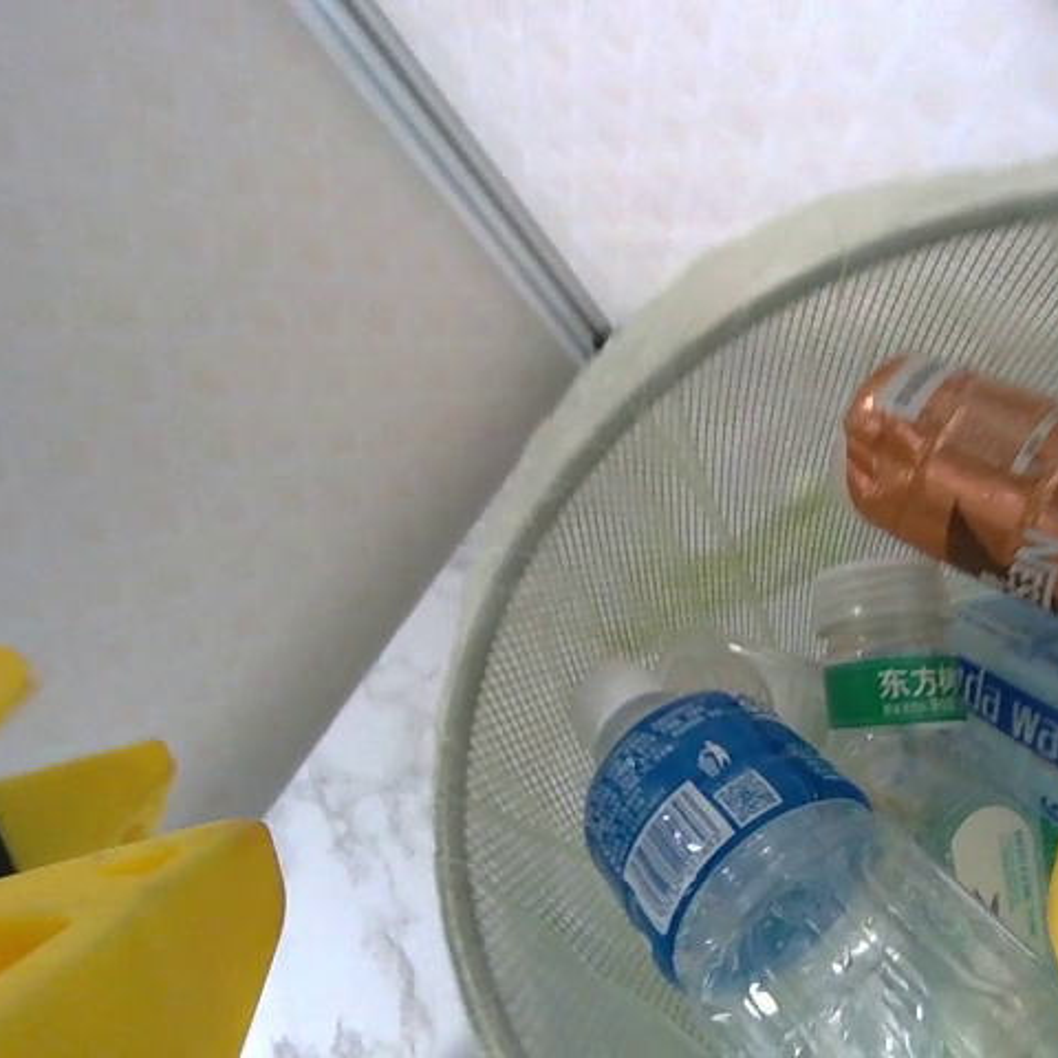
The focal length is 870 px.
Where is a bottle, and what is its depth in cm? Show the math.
Location: (816, 937)
Opposite edges: (697, 1009), (878, 819)
Size in pixels = √((878 - 697)² + (1009 - 819)²) = 262 px
True size ≈ 5.6 cm
Depth = focal length · true size / size in pixels = 870 · 5.6 / 262 = 18.6 cm
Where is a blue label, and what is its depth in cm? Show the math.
Location: (713, 765)
Opposite edges: (614, 889), (789, 730)
Size in pixels = √((789 - 614)² + (889 - 730)²) = 236 px
True size ≈ 5.6 cm
Depth = focal length · true size / size in pixels = 870 · 5.6 / 236 = 20.6 cm
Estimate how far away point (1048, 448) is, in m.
0.228
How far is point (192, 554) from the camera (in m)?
0.672
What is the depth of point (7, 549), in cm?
58.2
